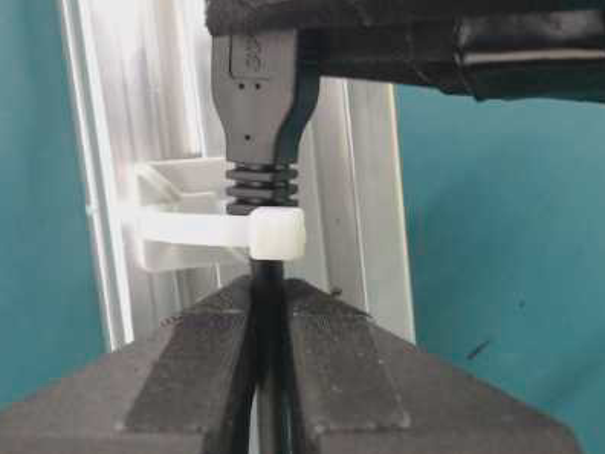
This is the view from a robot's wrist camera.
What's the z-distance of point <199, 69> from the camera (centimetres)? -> Roughly 19.1 cm.
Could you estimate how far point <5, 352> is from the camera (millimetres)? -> Roughly 202 mm.
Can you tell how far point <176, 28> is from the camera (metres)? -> Roughly 0.192 m.
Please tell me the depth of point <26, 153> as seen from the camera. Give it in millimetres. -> Roughly 201 mm.
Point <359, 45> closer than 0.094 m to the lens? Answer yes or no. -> No.
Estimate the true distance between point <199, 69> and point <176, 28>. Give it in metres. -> Roughly 0.009 m.
